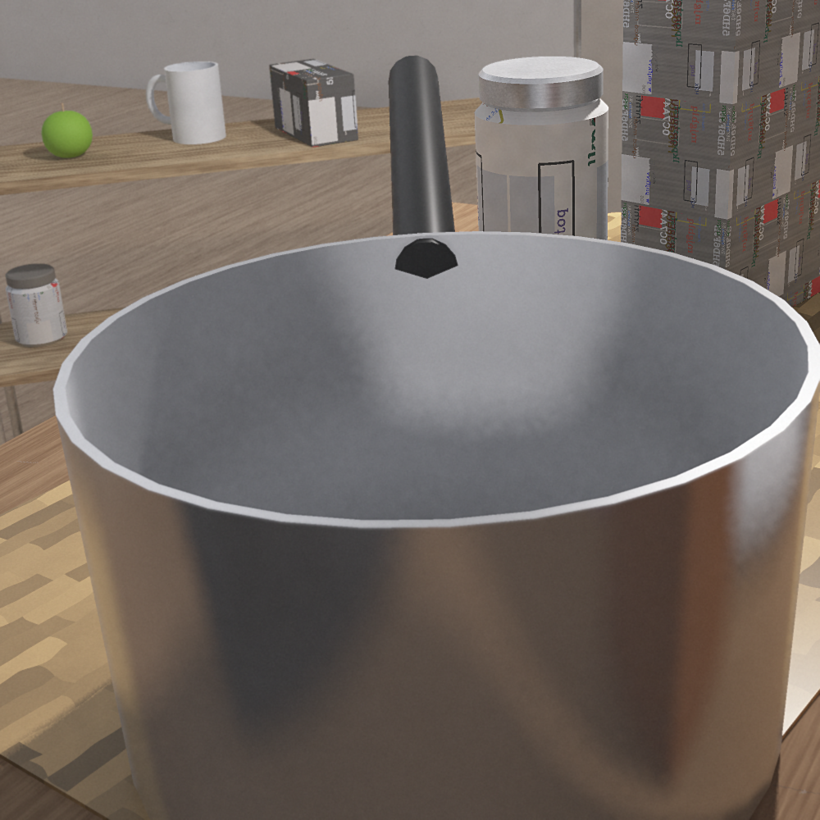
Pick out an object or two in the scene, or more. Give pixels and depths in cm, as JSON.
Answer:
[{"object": "pot", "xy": [457, 617], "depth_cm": 27.9}]

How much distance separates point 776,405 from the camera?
378 mm

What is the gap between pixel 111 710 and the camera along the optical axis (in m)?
0.410

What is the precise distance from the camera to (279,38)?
4.269m

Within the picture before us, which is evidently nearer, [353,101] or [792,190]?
[792,190]

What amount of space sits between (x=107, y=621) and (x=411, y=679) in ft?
0.311

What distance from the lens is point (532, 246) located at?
0.443m

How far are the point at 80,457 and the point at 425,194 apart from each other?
20.1cm

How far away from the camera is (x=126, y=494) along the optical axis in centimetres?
29.9

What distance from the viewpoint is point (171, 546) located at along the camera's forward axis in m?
0.295

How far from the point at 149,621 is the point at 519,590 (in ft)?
0.301

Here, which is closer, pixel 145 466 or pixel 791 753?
pixel 791 753

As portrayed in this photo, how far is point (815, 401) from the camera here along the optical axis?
32.5 centimetres

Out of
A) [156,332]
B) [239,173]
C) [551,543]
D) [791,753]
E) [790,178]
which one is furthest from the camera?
[239,173]

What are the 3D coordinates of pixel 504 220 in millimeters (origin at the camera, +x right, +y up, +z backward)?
(45, 90, -633)

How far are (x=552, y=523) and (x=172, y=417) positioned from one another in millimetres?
183

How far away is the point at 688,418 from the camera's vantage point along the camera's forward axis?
427 mm

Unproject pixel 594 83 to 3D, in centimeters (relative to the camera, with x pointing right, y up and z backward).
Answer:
(8.4, 14.9, -61.3)
